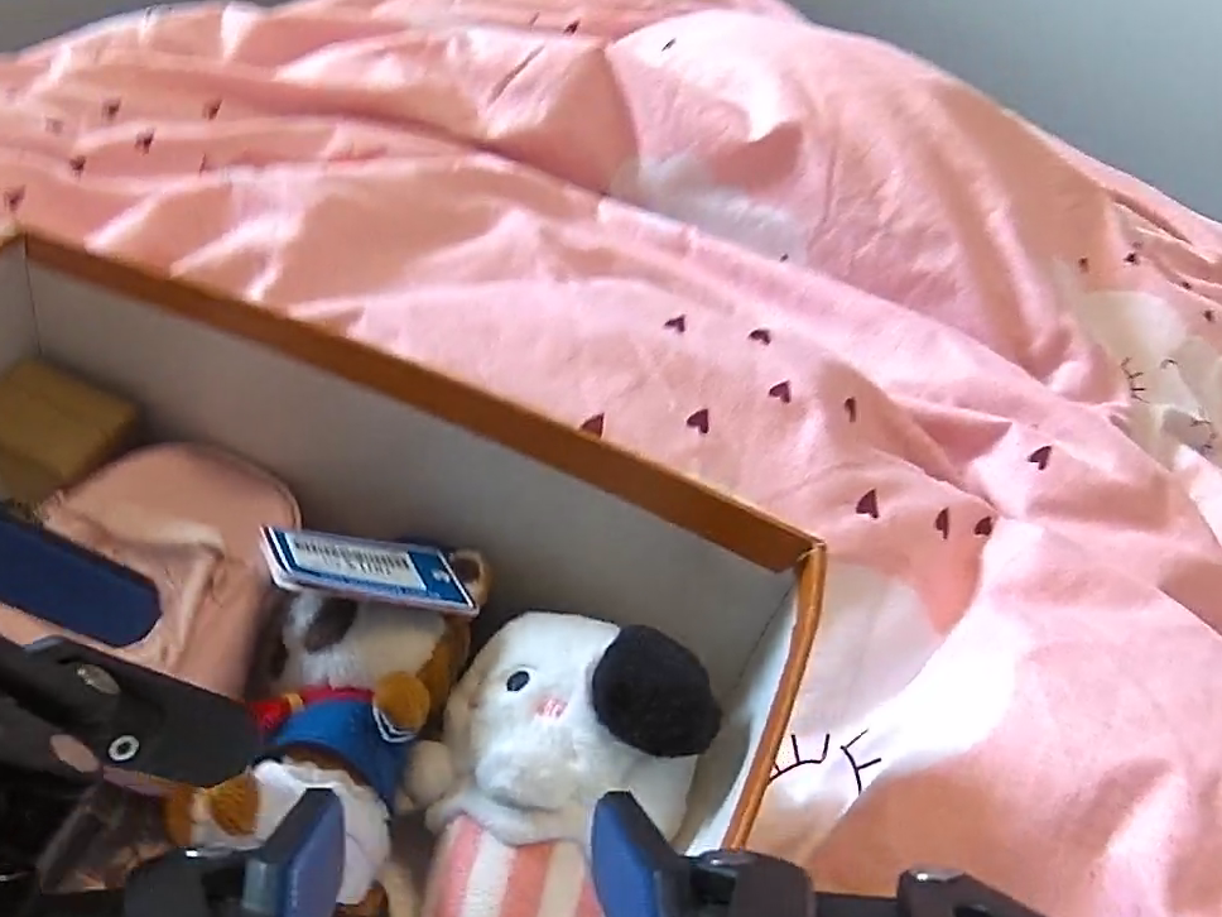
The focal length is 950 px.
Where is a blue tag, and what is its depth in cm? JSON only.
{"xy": [413, 575], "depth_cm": 28.3}
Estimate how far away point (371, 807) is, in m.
0.26
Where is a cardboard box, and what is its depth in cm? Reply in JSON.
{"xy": [385, 450], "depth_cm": 29.8}
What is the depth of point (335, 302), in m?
0.41
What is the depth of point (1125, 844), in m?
0.23
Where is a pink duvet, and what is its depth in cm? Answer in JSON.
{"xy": [1156, 643], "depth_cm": 27.2}
